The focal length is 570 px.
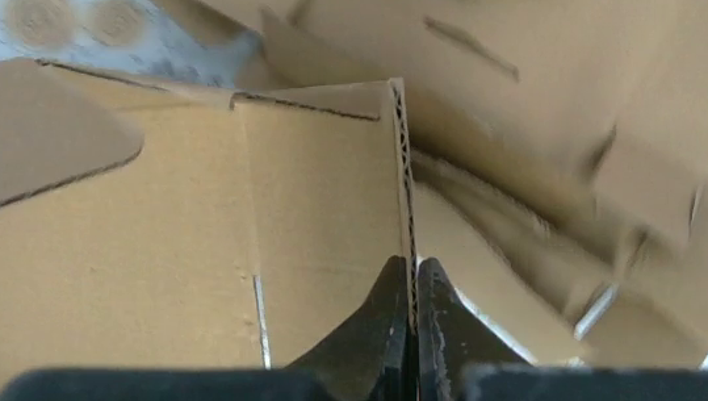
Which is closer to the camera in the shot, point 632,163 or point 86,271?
point 86,271

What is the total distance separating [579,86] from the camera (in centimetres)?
30.2

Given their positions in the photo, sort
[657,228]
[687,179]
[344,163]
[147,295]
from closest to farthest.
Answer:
[344,163], [147,295], [657,228], [687,179]

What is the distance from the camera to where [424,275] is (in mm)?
124

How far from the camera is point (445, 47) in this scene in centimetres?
30.8

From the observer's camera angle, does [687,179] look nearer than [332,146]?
No

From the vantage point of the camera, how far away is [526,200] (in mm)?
263

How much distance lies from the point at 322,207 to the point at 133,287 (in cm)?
10.1

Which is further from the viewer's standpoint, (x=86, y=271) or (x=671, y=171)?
(x=671, y=171)

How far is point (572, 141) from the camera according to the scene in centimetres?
30.4

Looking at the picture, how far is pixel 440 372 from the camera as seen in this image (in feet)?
0.244

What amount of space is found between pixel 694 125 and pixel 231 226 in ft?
0.815

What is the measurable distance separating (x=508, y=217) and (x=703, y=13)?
0.530 ft

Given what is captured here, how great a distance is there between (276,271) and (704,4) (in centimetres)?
27.0

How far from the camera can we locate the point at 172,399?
34mm

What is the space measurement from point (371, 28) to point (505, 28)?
0.241ft

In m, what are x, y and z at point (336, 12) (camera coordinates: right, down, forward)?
(-0.009, -0.101, 0.308)

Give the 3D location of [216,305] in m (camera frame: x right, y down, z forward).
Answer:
(-0.051, 0.039, 0.218)

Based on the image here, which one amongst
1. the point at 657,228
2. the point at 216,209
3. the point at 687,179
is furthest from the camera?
the point at 687,179

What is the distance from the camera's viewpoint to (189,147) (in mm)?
206

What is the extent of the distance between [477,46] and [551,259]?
0.122 m

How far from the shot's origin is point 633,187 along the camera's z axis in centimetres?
27.3

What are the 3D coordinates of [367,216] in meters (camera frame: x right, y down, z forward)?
(0.004, 0.005, 0.174)
